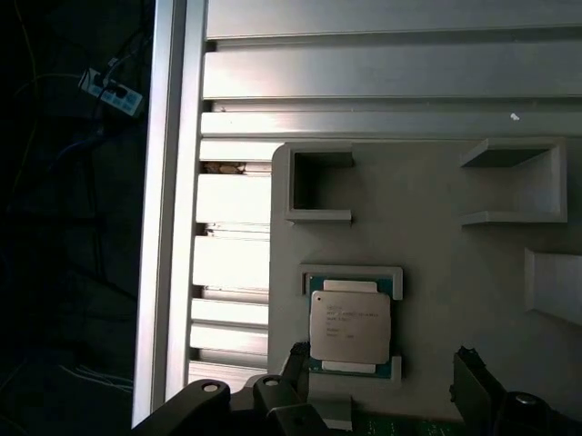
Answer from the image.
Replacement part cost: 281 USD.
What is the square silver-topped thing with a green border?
It is a computer processor chip.

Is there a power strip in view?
Yes, there is a power strip in the dark area at the upper left.

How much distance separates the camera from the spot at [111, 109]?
~1123 mm

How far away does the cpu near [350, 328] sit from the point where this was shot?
~188 mm

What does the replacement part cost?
281 USD

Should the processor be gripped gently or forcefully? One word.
Gently

